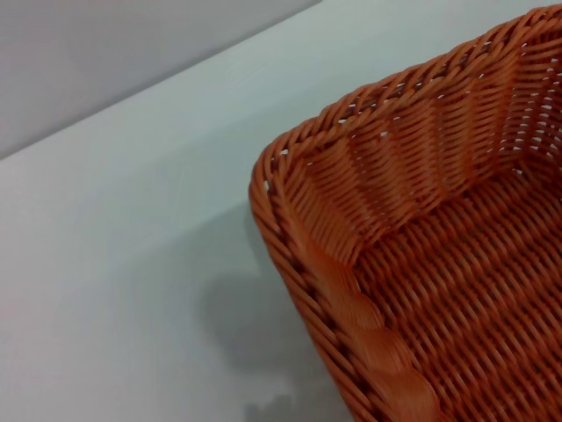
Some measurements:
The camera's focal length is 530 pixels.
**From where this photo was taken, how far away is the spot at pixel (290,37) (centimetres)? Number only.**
41.3

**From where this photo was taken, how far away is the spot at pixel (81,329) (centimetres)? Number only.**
32.5

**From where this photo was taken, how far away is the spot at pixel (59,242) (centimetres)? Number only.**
35.7

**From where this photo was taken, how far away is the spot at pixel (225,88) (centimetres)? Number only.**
39.7

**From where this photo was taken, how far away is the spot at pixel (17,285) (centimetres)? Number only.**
34.7

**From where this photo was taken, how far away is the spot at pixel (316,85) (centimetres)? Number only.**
38.5

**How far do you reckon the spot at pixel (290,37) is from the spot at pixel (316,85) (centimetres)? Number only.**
5.5

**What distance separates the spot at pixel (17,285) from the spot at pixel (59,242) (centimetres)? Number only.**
3.7

